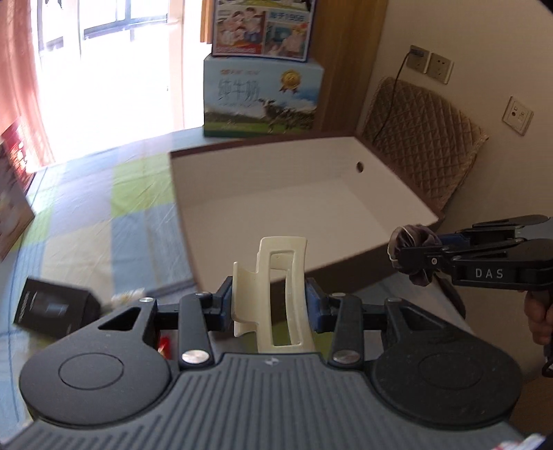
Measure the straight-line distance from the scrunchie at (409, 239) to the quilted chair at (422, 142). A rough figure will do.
That's roughly 26 in.
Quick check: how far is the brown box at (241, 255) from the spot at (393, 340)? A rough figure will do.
Approximately 12 in.
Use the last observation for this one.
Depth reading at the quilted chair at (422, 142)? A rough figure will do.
Somewhere near 28 in.
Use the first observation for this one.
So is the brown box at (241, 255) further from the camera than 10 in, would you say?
yep
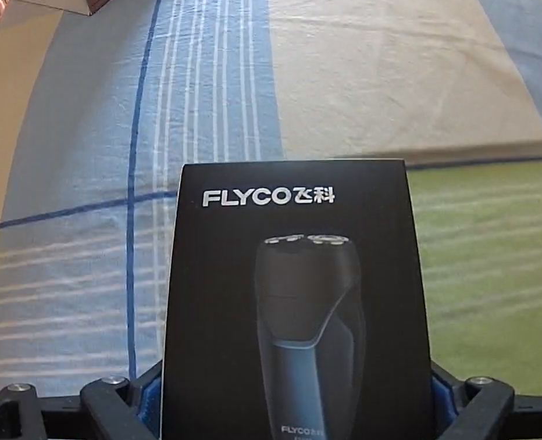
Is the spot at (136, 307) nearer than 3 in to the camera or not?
nope
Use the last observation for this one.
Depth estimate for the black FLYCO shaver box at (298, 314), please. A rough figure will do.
The depth is 5 in.
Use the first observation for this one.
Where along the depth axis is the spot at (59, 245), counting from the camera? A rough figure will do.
Depth: 13 in.
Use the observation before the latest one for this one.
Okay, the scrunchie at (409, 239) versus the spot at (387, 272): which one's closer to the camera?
That would be the scrunchie at (409, 239).
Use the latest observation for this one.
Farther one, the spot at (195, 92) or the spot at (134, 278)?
The spot at (195, 92) is further.
